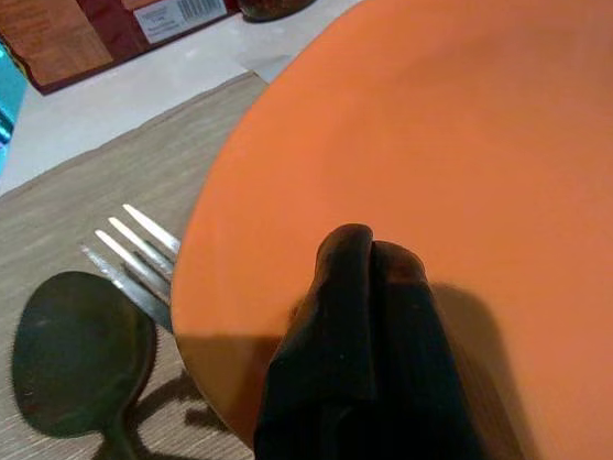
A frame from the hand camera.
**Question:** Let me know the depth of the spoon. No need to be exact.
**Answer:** 14 cm

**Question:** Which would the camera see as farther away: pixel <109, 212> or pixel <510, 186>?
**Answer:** Pixel <109, 212>

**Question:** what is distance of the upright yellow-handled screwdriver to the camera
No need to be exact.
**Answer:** Not in this picture

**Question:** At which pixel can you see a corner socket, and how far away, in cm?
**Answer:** Not in frame

